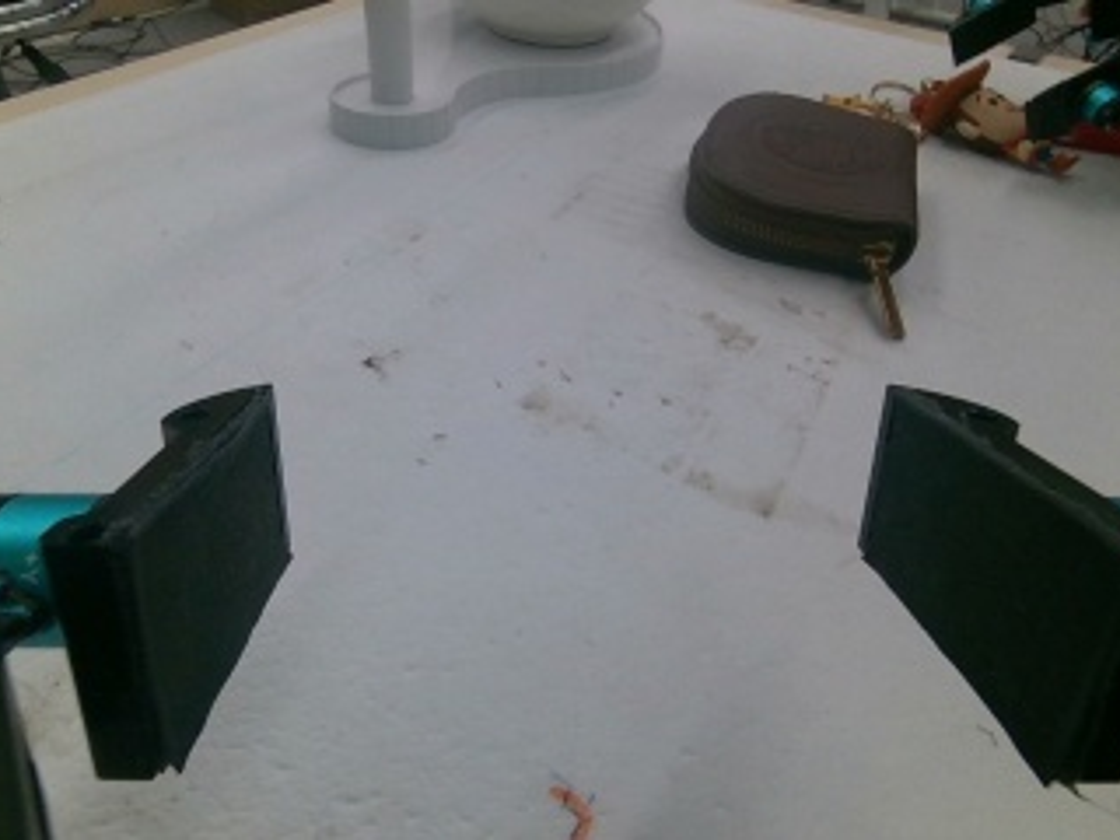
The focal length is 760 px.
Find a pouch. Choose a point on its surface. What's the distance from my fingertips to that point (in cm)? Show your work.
Where the fingertips would meet: at (572, 470), depth ≈ 11.4 cm
Pouch: at (806, 173), depth ≈ 28.5 cm
Ahead = object depth - fingertip depth = 28.5 - 11.4 = 17.1 cm
Right of the fingertips ≈ 10.3 cm
Down from the fingertips ≈ -10.1 cm
Total distance = sqrt(ahead^2 + right^2 + down^2) = sqrt(17.1^2 + 10.3^2 + (-10.1)^2) = 22.4 cm
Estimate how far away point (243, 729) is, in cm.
14.6
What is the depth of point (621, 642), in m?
0.165
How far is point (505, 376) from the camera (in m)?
0.229
